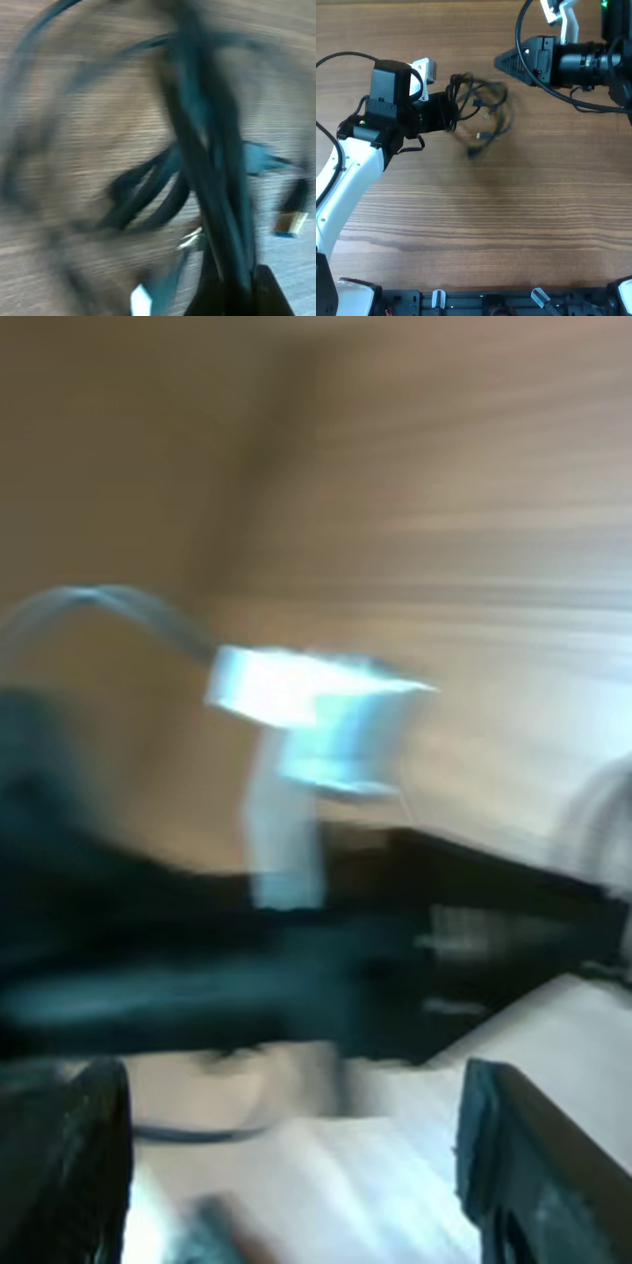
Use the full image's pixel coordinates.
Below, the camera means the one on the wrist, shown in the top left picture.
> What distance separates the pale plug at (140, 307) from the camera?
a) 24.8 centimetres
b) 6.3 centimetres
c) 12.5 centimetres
a
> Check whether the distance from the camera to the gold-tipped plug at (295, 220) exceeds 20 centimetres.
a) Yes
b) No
a
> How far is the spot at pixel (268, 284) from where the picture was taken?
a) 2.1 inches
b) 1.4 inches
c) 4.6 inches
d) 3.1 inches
d
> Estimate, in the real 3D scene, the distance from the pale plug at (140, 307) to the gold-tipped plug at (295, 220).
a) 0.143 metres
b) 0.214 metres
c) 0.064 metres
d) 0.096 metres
a
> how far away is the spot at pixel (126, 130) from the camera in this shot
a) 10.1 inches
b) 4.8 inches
a
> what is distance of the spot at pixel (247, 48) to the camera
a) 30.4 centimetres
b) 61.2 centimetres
a
